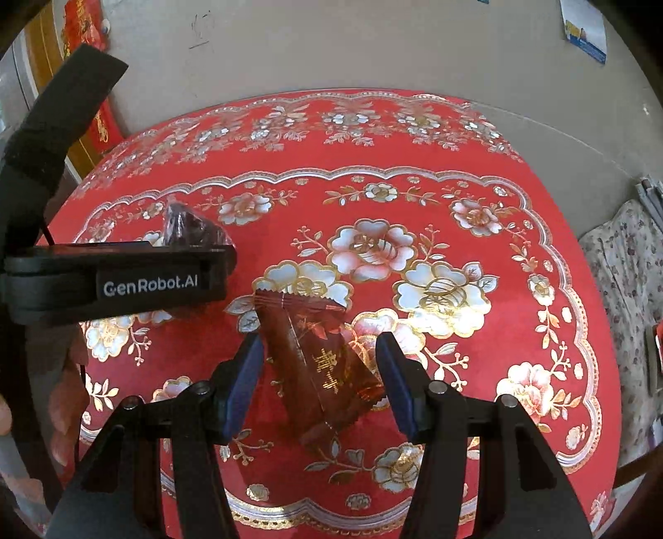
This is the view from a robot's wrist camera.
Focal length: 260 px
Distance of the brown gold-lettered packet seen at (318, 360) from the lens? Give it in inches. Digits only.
4.1
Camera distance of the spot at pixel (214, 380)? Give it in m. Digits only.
0.080
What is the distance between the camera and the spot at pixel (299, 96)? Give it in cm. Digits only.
38.3
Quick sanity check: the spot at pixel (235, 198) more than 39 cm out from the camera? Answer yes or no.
No
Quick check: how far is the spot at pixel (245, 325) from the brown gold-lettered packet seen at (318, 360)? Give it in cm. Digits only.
6.4
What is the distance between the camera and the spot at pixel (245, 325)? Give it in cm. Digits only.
14.9
